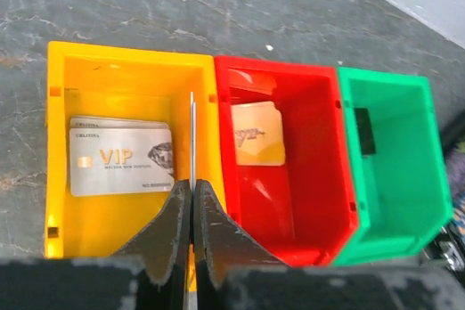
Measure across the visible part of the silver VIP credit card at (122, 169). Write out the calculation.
Actual size ~ 5.3 cm
Edges: (122, 128), (122, 192)
Size in the image = 192 - 128 = 64 px
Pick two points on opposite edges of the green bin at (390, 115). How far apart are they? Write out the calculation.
Actual size ~ 18.1 cm
Edges: (391, 257), (397, 75)
Size in the image = sqrt((397 - 391)**2 + (257 - 75)**2) = 182 px
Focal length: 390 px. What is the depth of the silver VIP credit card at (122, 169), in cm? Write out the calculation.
Depth = focal length * actual size / size in the image = 390 * 5.3 / 64 = 32.3 cm
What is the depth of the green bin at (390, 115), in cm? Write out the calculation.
Depth = focal length * actual size / size in the image = 390 * 18.1 / 182 = 38.8 cm
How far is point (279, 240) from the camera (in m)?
0.373
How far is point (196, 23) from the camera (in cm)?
38.8
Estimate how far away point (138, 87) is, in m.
0.327
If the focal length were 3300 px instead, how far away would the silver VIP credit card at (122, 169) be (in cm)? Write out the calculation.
Depth = focal length * actual size / size in the image = 3300 * 5.3 / 64 = 273.3 cm
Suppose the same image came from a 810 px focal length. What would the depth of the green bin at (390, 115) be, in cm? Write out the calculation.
Depth = focal length * actual size / size in the image = 810 * 18.1 / 182 = 80.6 cm
